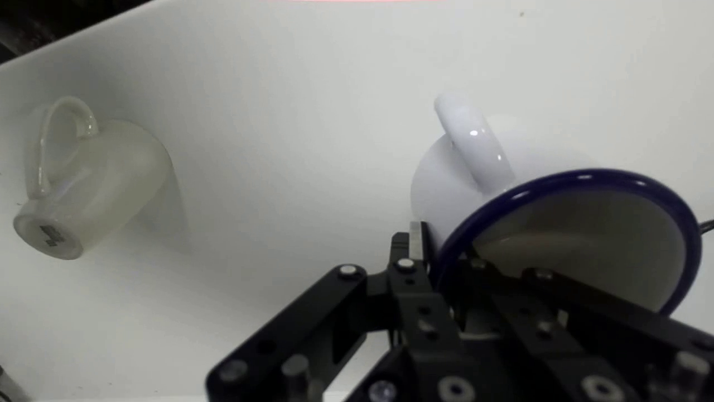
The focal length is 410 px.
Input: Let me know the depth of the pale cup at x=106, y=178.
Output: 0.302 m
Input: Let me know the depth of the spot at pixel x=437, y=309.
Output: 0.101 m
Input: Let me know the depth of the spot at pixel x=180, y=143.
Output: 0.338 m
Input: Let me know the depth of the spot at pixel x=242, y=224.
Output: 0.394 m
